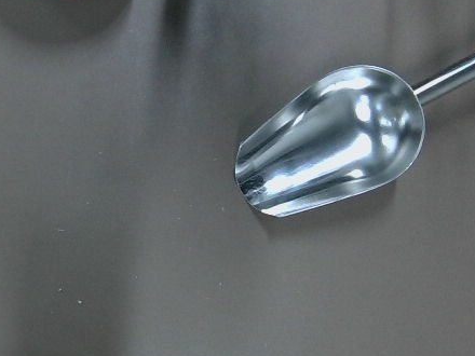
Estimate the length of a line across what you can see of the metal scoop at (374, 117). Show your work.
Physical span ≈ 9.3 cm
Opposite edges: (358, 66), (395, 178)
Span in pixels = √((395 − 358)² + (178 − 66)²) = 118 px
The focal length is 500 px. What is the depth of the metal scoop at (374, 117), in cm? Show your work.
Distance from the camera = focal length × physical span ÷ span in pixels = 500 × 9.3 ÷ 118 = 39.4 cm
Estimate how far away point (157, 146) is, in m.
0.426
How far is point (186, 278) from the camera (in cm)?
41.5
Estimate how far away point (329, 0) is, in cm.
43.8
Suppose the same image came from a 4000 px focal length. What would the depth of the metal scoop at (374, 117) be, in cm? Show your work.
Distance from the camera = focal length × physical span ÷ span in pixels = 4000 × 9.3 ÷ 118 = 315.3 cm
